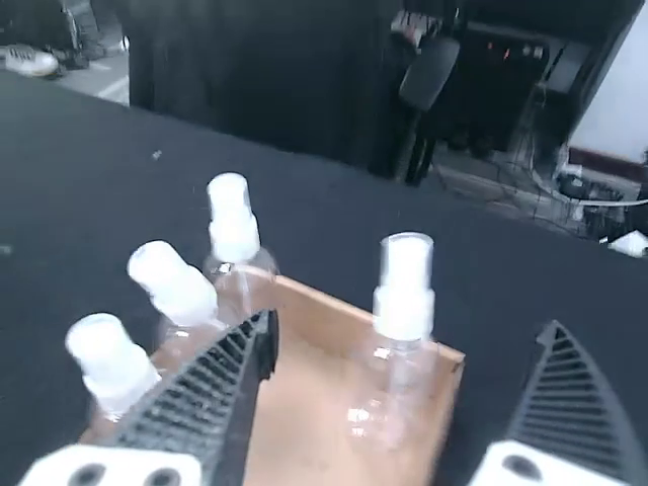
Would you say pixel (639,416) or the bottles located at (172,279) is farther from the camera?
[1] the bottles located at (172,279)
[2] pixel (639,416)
2
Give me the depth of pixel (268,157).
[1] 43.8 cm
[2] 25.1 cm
1
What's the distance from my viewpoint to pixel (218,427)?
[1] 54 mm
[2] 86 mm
2
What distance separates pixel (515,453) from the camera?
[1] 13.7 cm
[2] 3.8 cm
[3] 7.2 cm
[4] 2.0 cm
3
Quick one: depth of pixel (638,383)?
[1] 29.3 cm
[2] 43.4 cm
1
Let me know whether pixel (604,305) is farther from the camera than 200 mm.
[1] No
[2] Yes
2
